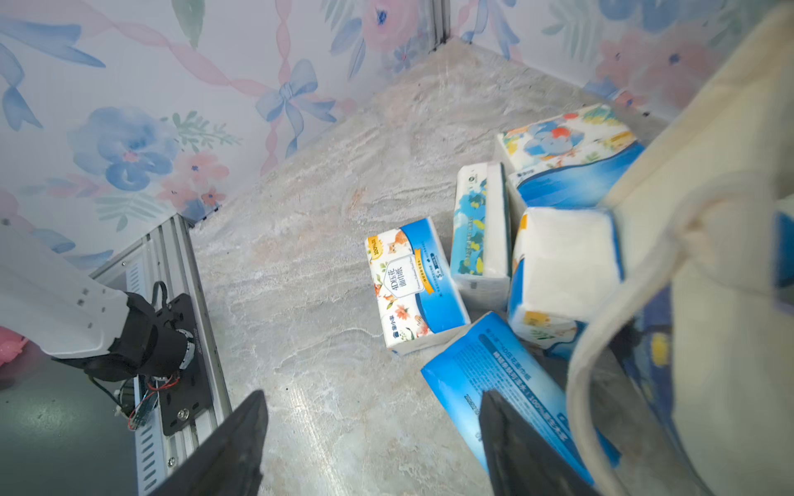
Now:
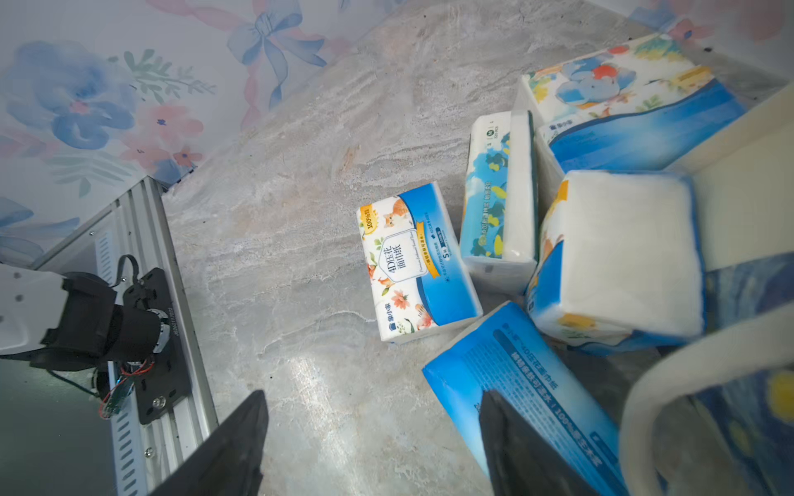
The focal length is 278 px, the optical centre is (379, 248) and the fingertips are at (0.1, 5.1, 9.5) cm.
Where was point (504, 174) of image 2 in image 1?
[483, 210]
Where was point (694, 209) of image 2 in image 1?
[615, 234]
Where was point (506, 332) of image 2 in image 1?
[488, 336]
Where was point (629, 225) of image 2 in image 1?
[570, 246]
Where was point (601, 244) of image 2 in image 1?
[551, 260]
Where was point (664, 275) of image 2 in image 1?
[595, 281]
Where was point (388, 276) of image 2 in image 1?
[392, 293]
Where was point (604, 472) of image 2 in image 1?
[569, 445]
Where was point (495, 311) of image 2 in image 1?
[480, 319]
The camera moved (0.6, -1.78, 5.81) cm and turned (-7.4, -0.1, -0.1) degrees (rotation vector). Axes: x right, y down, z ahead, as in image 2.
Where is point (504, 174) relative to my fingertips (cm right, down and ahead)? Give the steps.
In image 1: (483, 210)
Lens distortion: small
With the camera's turn undone = (483, 210) rotated by (7.4, 0.1, 0.1) degrees = (486, 173)
Shift in x = 486 − 504 = -18 px
Pixels from centre = 486 − 379 = 107 px
Depth = (focal length × move right − pixels from centre × move ahead) ÷ shift = (278 × 0.6 − 107 × 5.81) ÷ (-18) = (166.8 − 621.67) ÷ (-18) = -454.87 ÷ (-18) = 25.3 cm
Right of the camera ≈ 11.4 cm
Down from the camera ≈ -6.3 cm
Offset = (right, down, depth) − fingertips = (11.4, -6.3, 25.3) − (0.1, 5.1, 9.5) = (11.3, -11.4, 15.8) cm
Would the fingertips close on that exact spot? no
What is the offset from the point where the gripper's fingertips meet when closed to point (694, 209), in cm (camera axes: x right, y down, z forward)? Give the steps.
In image 1: (615, 234)
Lens distortion: small
With the camera's turn undone = (615, 234) rotated by (7.4, 0.1, 0.1) degrees = (619, 198)
Shift in x = 619 − 694 = -75 px
Pixels from centre = 619 − 379 = 240 px
Depth = (focal length × move right − pixels from centre × move ahead) ÷ shift = (278 × 0.6 − 240 × 5.81) ÷ (-75) = (166.8 − 1394.4) ÷ (-75) = -1227.6 ÷ (-75) = 16.4 cm
Right of the camera ≈ 18.6 cm
Down from the camera ≈ -2.1 cm
Offset = (right, down, depth) − fingertips = (18.6, -2.1, 16.4) − (0.1, 5.1, 9.5) = (18.5, -7.2, 6.9) cm
Would the fingertips close on that exact spot? no
